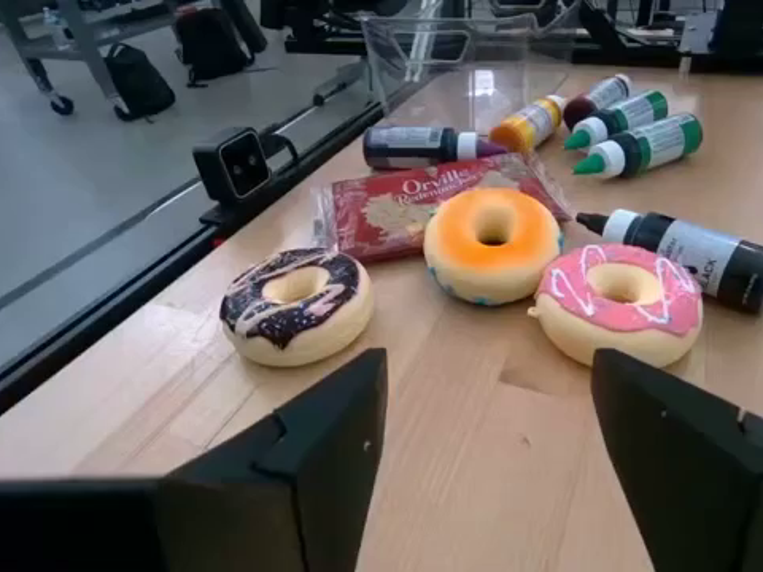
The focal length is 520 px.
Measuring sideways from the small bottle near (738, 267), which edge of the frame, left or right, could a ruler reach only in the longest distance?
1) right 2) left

2

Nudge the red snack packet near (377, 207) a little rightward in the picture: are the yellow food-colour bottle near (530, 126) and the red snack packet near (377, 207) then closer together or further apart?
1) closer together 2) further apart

1

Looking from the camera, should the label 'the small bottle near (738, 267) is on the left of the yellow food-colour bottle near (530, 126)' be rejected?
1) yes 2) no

1

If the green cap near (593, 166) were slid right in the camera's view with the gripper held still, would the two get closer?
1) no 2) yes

1

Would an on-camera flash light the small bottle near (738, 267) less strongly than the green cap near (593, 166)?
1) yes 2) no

2

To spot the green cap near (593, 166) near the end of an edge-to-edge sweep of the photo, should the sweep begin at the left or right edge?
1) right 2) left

2

